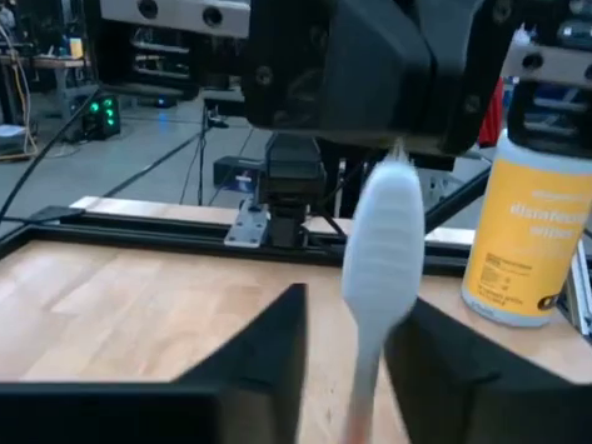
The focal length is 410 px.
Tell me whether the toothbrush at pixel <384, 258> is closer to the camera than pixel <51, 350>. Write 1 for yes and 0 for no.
1

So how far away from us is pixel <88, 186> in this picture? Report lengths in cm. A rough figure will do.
It's 315 cm away.

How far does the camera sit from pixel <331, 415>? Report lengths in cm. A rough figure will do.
The depth is 33 cm.

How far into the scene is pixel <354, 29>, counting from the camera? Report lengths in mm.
85 mm.

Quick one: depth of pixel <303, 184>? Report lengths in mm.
Pixel <303, 184> sits about 529 mm away.

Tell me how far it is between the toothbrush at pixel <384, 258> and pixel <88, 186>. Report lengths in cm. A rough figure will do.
About 349 cm, straight-line.

